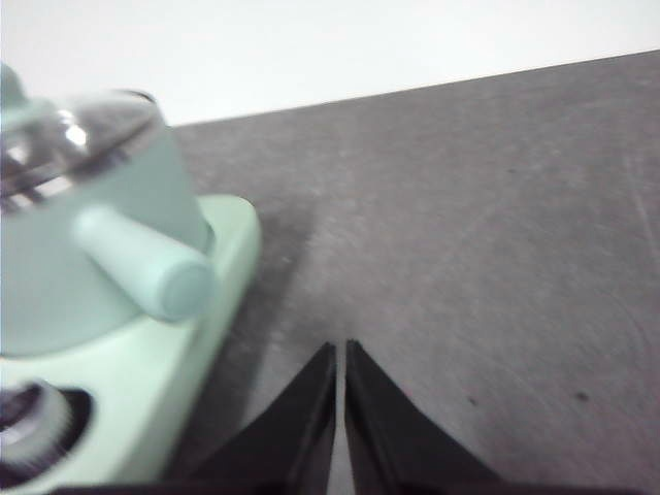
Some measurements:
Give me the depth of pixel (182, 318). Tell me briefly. Around 0.186 meters.
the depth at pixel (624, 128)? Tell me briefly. Looks like 0.453 meters.
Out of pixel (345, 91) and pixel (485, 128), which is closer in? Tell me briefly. Closer: pixel (485, 128)
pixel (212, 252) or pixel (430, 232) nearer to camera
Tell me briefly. Should be pixel (212, 252).
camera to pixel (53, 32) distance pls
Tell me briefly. Depth: 0.706 meters.
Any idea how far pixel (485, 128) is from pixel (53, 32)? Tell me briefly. Around 0.655 meters, point to point.
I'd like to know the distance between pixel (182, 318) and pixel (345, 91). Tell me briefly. Estimated: 0.579 meters.
